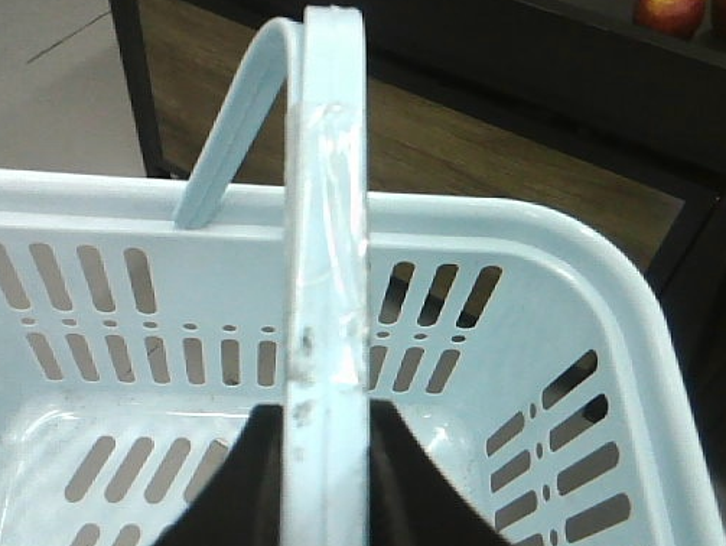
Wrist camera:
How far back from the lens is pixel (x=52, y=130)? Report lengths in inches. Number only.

69.1

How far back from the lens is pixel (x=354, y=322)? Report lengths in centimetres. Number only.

11.9

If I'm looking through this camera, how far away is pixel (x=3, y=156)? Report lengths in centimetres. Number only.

167.4

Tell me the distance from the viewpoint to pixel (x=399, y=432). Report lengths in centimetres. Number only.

10.6

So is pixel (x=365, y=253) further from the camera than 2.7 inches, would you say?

Yep.

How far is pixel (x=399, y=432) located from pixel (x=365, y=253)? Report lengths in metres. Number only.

0.034

